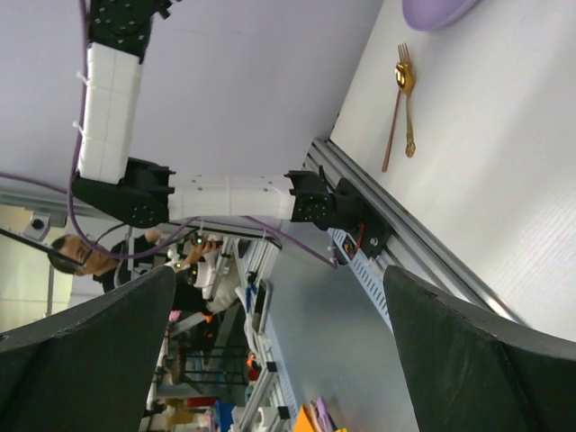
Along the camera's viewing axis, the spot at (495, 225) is 398 millimetres out.
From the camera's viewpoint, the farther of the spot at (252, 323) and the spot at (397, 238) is the spot at (252, 323).
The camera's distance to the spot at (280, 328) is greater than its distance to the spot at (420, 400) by 797 millimetres.
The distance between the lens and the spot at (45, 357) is 68 millimetres.
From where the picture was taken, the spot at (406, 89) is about 570 millimetres away.
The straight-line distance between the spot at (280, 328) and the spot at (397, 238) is 475 millimetres.
